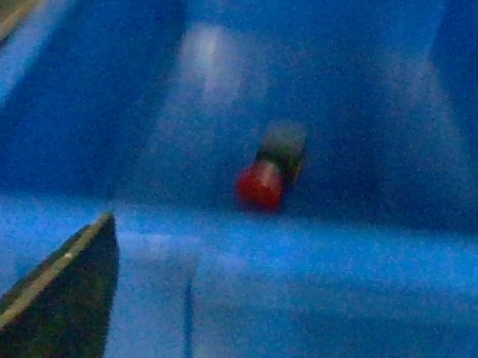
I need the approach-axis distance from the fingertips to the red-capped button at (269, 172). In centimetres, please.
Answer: ~29 centimetres
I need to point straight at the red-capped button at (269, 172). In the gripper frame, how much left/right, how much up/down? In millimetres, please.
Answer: 24 millimetres to the left, then 196 millimetres down
